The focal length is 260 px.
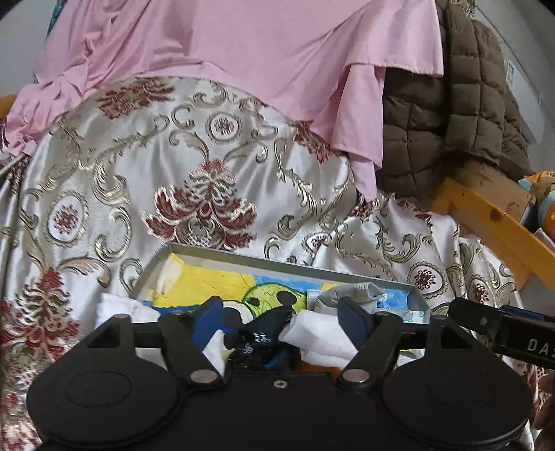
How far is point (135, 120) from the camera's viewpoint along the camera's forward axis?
0.324 m

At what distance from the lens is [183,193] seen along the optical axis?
1.123 feet

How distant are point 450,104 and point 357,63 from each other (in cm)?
23.5

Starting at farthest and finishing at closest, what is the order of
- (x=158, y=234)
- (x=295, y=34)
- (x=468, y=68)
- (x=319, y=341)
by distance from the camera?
(x=295, y=34) > (x=468, y=68) > (x=158, y=234) > (x=319, y=341)

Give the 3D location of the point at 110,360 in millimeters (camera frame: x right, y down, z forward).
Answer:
(-49, 35, 57)

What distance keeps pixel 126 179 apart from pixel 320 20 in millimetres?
756

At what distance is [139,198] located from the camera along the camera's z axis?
303 millimetres

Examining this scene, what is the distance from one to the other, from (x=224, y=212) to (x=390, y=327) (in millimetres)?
312

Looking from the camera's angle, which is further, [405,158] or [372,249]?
[405,158]

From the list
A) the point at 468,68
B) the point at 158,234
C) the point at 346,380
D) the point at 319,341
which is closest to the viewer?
the point at 346,380

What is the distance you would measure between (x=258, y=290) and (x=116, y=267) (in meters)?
0.173

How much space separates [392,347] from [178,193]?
334 millimetres

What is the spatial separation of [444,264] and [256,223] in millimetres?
305

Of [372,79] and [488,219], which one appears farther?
[372,79]

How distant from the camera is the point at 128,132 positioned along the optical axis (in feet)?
1.021

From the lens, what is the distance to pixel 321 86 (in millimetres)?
649

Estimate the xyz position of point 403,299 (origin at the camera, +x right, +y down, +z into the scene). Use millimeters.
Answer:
(169, 82, 324)

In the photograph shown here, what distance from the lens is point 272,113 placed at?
1.530ft

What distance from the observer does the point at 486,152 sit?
372mm

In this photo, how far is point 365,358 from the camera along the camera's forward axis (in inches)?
2.70

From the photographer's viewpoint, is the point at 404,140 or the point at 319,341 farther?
the point at 404,140

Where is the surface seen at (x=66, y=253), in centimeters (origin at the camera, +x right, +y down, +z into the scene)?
(-24.0, 1.5, 21.8)

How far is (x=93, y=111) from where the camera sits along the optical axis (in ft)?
1.041
